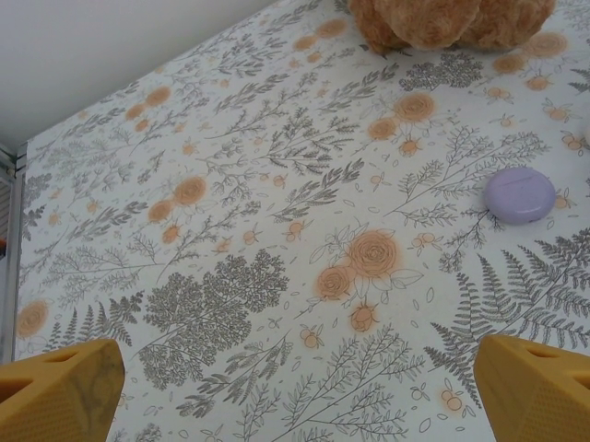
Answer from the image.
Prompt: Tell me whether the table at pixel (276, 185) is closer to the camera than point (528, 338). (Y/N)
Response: N

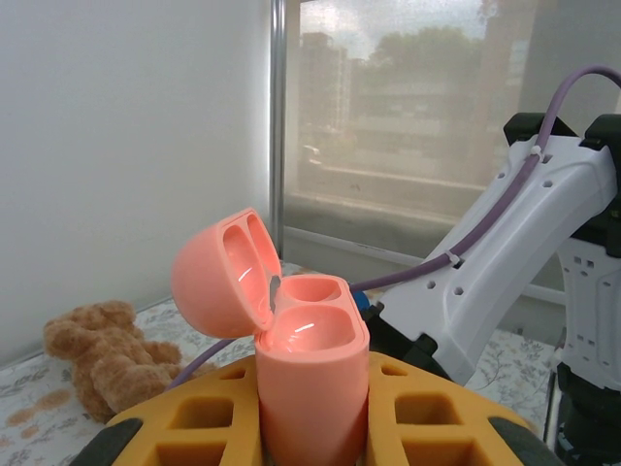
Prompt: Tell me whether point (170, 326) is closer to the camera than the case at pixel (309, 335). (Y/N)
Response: N

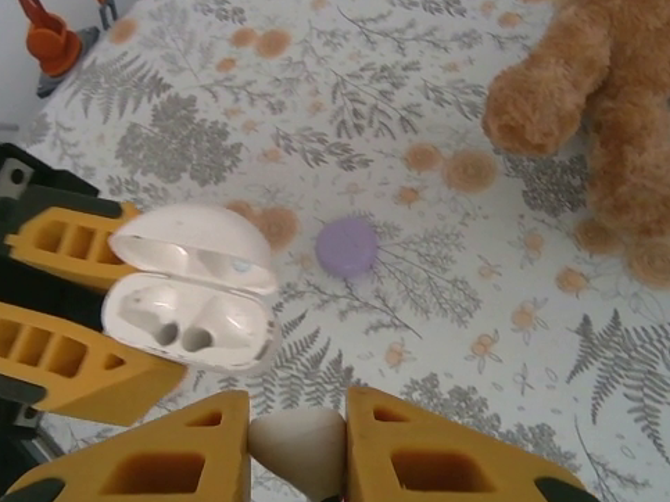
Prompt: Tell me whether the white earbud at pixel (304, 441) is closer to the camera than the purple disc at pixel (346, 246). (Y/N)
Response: Y

